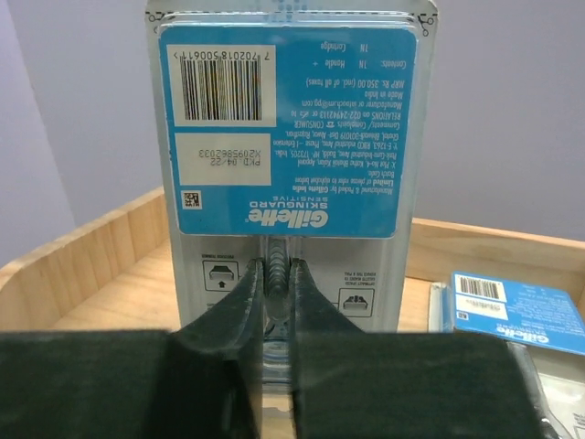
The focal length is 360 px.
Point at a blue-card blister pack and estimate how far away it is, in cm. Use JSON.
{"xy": [291, 101], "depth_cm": 10.7}
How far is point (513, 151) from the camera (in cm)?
33.4
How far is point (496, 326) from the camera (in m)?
0.230
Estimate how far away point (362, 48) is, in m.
0.100
